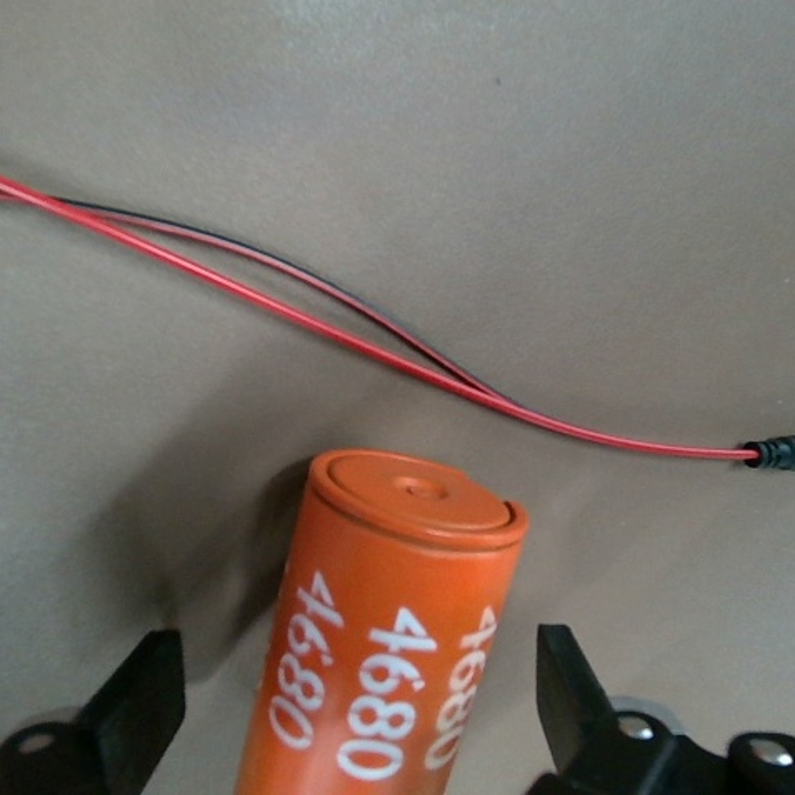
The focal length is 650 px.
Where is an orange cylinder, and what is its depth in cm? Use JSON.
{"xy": [389, 647], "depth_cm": 11.5}
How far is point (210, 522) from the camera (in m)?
0.145
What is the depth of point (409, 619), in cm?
11.4
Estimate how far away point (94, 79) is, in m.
0.119
